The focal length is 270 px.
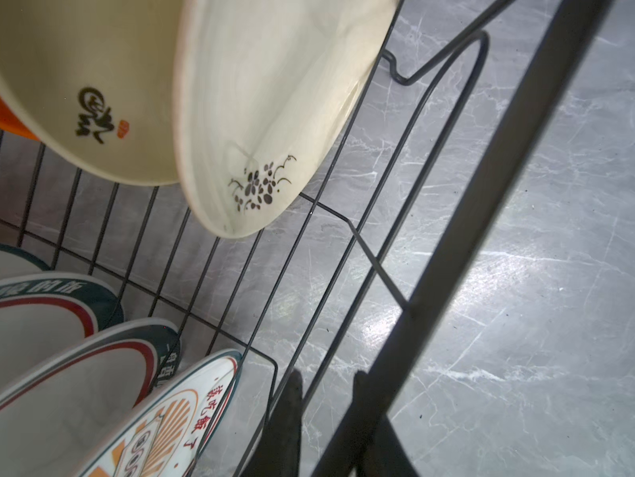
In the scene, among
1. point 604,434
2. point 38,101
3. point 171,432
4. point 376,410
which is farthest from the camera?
point 604,434

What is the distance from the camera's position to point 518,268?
210 mm

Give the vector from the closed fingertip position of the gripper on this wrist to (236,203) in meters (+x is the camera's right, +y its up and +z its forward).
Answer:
(-0.039, 0.064, 0.025)

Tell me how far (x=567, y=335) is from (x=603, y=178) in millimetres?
122

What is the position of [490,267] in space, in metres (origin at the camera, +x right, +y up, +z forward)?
(0.140, -0.022, 0.211)

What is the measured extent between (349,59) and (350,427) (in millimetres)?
160

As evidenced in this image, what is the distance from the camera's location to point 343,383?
0.24 m

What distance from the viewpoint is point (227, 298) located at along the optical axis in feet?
0.75

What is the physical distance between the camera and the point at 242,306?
0.23m

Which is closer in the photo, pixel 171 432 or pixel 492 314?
pixel 171 432

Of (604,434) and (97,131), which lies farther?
(604,434)

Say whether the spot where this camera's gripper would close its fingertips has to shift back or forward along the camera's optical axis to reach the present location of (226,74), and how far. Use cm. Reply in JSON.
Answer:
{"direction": "back", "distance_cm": 2.1}

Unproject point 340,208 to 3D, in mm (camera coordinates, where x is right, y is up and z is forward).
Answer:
(18, 22, 208)

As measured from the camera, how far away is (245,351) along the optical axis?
0.23 meters

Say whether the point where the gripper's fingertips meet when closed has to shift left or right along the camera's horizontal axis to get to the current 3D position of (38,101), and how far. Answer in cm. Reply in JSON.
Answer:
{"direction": "left", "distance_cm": 8.9}

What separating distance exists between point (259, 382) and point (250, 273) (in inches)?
3.74

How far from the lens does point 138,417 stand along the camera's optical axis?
0.13 meters

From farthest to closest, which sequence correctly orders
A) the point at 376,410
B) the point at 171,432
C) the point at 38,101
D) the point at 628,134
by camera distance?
the point at 628,134 > the point at 171,432 > the point at 38,101 > the point at 376,410

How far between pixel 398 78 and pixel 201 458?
0.35m

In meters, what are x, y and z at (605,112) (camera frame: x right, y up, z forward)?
(0.210, 0.086, 0.184)

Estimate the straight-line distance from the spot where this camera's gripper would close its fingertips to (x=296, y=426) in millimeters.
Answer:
25

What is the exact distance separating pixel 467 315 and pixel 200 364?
0.671 ft

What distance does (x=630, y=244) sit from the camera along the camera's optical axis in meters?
0.20

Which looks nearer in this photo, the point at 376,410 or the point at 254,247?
the point at 376,410

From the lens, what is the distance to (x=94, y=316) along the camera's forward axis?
20.5 cm

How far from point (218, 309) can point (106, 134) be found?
155 millimetres

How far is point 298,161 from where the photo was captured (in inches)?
6.00
